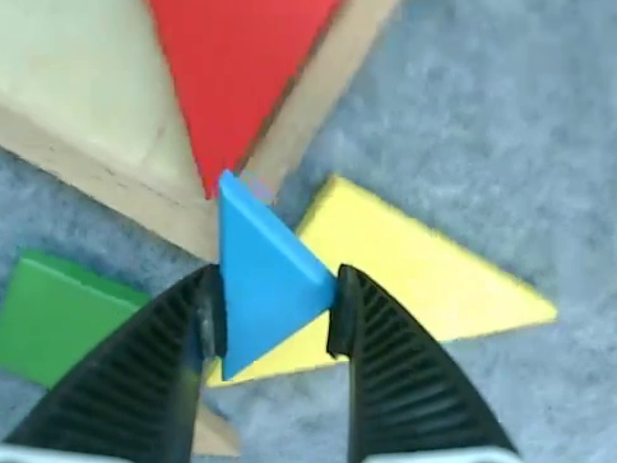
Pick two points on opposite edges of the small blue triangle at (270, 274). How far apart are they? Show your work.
Physical size ≈ 2.2 cm
Opposite edges: (221, 275), (330, 274)
Size in pixels = √((330 − 221)² + (275 − 274)²) = 109 px
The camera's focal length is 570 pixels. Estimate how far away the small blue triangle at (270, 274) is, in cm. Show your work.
Depth = focal length × physical size ÷ size in pixels = 570 × 2.2 ÷ 109 = 11.5 cm
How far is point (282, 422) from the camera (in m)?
0.168
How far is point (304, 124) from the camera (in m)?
0.133
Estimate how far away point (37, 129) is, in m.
0.133
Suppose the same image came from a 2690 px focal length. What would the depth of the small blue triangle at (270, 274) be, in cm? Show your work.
Depth = focal length × physical size ÷ size in pixels = 2690 × 2.2 ÷ 109 = 54.3 cm
